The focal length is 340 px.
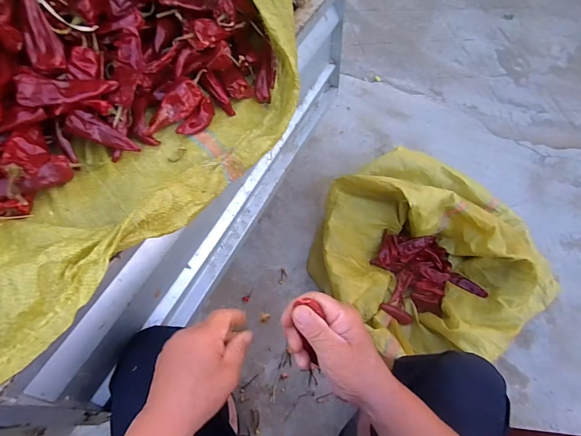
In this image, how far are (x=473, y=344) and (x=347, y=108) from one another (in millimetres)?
931

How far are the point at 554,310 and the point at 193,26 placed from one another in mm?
1180

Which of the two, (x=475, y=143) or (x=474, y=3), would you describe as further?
(x=474, y=3)

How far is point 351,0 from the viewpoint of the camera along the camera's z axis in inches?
67.97

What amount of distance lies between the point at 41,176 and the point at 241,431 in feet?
2.243

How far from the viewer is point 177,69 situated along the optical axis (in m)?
0.454

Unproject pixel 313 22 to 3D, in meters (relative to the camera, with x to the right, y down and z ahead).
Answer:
(0.042, -0.367, 0.643)

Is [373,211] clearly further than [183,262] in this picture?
Yes

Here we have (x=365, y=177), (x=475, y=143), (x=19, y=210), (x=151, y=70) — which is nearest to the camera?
(x=19, y=210)

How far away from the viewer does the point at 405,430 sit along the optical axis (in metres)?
0.334

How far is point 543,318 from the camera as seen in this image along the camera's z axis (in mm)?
1001

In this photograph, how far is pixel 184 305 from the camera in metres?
0.638

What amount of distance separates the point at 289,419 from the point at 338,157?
2.716ft

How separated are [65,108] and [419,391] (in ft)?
2.011

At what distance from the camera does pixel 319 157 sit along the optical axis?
1232mm

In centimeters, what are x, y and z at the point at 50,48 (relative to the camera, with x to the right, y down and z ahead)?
(-27.3, -19.3, 38.9)

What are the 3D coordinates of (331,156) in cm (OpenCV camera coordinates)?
(14.6, -22.0, 123.2)

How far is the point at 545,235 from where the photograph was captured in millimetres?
1141

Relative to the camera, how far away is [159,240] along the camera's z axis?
0.480 metres

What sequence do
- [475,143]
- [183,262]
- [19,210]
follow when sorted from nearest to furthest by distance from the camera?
[19,210], [183,262], [475,143]

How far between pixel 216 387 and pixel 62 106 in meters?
0.347

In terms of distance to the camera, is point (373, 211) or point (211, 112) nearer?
point (211, 112)

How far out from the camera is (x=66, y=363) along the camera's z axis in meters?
0.398
